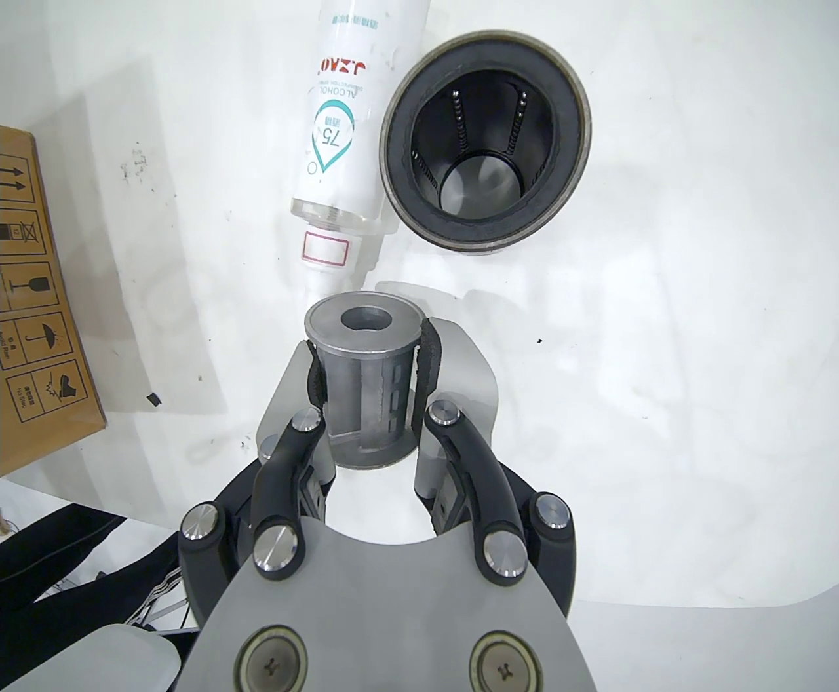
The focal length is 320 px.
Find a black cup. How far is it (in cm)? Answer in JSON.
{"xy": [484, 141], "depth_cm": 11.4}
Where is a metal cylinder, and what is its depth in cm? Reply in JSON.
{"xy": [364, 393], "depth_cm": 11.2}
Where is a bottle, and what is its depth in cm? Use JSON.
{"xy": [351, 130], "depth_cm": 11.1}
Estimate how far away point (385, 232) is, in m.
0.153
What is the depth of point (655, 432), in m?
0.140
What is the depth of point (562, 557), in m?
0.062
